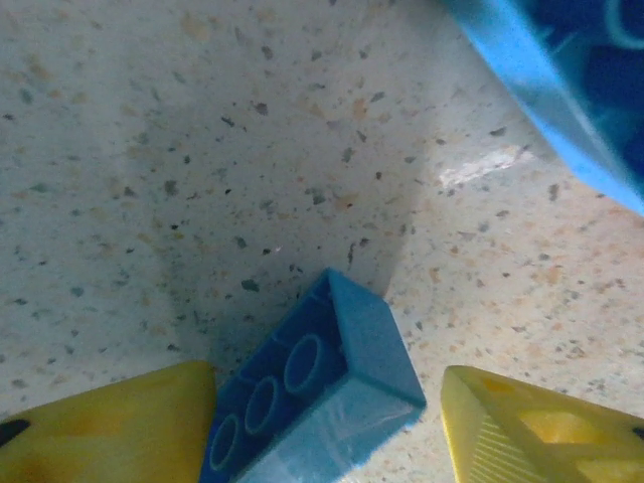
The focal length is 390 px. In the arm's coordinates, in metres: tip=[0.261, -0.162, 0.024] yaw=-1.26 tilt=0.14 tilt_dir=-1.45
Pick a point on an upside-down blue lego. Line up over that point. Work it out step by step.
Upside-down blue lego: at (332, 403)
Spot straight below the gripper: (327, 384)
Gap right in the image: about -0.001 m
Gap up in the image: about 0.015 m, ignoring height (the point only appears below the landing spot because of the viewpoint)
Image right, in the arm's axes = (cos(yaw), sin(yaw)) = (cos(-1.26), sin(-1.26)) = (0.306, -0.952)
Image up, in the arm's axes = (-sin(yaw), cos(yaw)) = (0.952, 0.306)
Move = gap right * image right + gap up * image up = -0.001 * (0.306, -0.952) + 0.015 * (0.952, 0.306) = (0.014, 0.006) m
Goal = tip + move = (0.261, -0.162) + (0.014, 0.006) = (0.275, -0.156) m
Length of the move = sqrt(0.014^2 + 0.006^2) = 0.015 m
Already lined up (within 0.02 m)? 0.015 < 0.02, so yes
